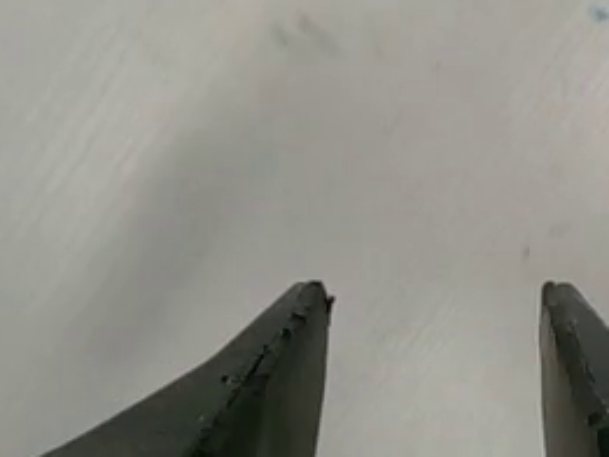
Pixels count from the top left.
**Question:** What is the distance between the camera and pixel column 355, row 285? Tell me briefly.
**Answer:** Estimated at 28.1 centimeters.

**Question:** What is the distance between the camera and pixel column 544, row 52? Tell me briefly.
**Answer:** Looks like 26.7 centimeters.

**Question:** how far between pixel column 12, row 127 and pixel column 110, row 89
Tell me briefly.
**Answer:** Somewhere around 2.8 centimeters.

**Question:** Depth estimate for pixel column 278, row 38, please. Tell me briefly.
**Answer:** Approximately 26.5 centimeters.

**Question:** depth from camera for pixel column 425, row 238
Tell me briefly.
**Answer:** Approximately 27.8 centimeters.

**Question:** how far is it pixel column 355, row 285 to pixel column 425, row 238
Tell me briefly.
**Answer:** 2.5 centimeters or so.

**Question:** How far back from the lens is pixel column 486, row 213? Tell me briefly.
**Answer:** Maybe 27.7 centimeters.

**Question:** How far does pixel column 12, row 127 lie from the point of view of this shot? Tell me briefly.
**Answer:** It's about 26.9 centimeters away.

